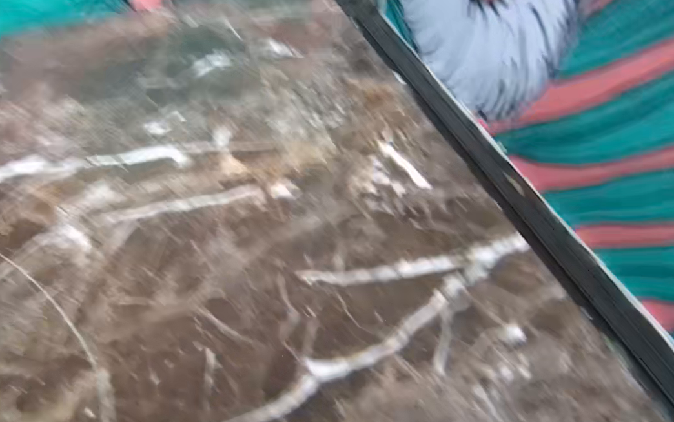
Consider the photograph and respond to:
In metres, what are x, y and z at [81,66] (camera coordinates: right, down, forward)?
(-0.179, -0.092, 0.312)

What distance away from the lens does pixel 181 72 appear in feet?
1.021

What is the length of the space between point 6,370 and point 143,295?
0.208ft

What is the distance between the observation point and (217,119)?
0.281m

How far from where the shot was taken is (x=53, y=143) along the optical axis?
0.856 feet

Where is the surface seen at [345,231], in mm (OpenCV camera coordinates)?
(3, 12, 230)

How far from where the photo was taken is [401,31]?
1.479 feet

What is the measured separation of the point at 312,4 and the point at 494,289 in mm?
264

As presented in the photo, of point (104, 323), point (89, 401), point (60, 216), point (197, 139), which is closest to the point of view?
point (89, 401)

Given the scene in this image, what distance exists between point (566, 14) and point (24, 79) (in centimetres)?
34.3

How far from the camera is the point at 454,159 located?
0.268m

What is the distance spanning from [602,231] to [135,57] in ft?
1.074

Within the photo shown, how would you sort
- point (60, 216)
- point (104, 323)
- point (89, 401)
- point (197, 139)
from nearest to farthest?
point (89, 401), point (104, 323), point (60, 216), point (197, 139)

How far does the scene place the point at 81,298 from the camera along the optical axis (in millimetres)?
195

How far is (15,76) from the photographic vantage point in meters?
0.301

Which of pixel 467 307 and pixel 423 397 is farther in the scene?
pixel 467 307

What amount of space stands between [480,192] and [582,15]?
10.7cm

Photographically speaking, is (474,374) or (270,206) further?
(270,206)

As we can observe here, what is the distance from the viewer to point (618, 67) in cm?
25.8

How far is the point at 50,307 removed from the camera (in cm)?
19.1

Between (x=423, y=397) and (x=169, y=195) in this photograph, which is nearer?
(x=423, y=397)

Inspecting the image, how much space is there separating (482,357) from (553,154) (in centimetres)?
16.8

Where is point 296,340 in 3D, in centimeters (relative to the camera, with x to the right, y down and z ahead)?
(-1.8, 5.5, 18.8)
